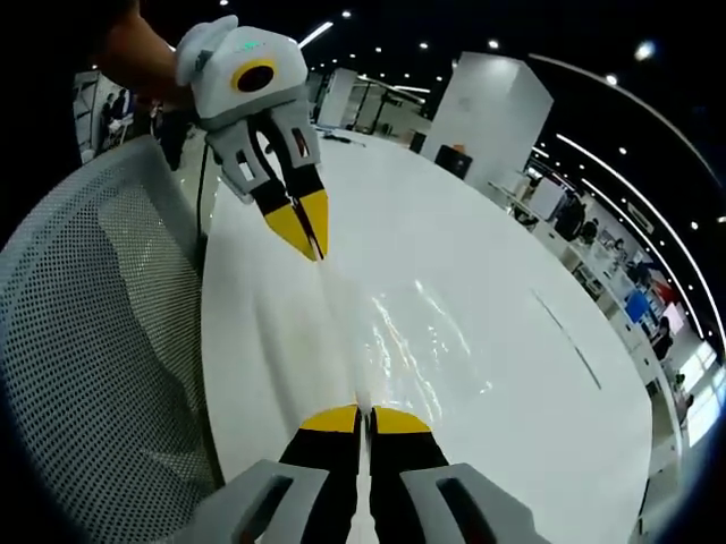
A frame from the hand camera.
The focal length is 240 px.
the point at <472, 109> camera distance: 1.79 m
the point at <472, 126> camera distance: 1.89 m
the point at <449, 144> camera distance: 2.13 m
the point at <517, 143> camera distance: 1.86 m
